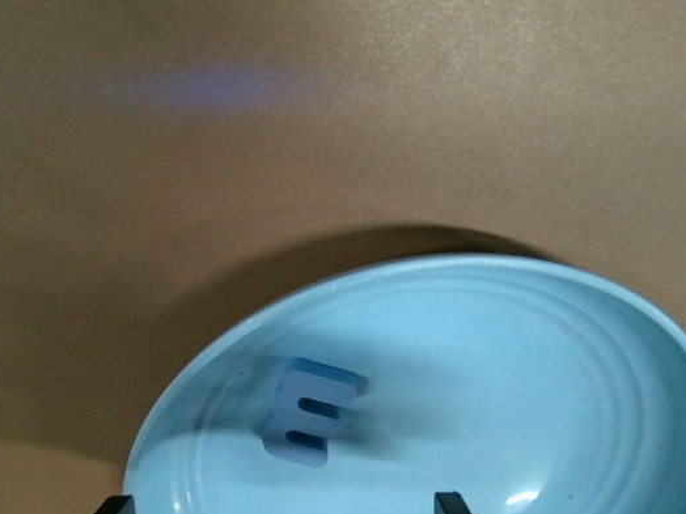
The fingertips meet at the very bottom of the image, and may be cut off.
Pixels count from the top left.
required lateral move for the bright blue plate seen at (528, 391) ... Right.
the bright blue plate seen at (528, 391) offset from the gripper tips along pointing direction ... 0.5 inches.
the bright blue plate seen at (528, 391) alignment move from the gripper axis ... Right: 3.3 inches, then up: 1.3 inches.
